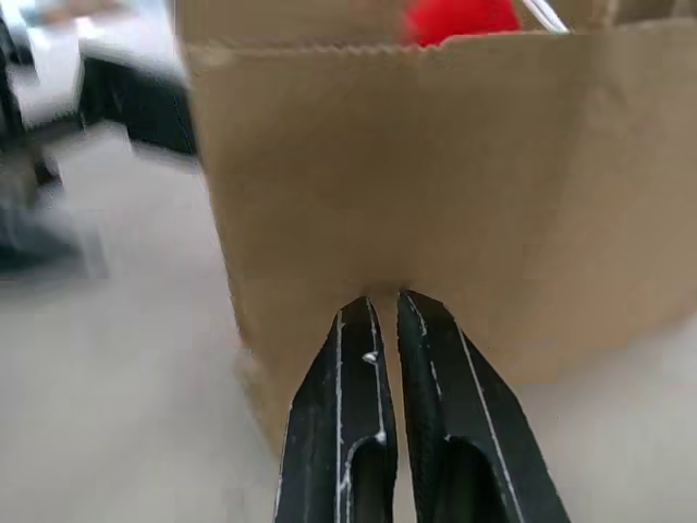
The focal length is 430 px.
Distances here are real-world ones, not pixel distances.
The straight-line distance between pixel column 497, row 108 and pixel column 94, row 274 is 8 inches.
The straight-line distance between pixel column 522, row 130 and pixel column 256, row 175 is 2 inches.
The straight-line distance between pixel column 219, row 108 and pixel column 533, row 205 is 3 inches.
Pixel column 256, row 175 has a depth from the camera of 3 inches.
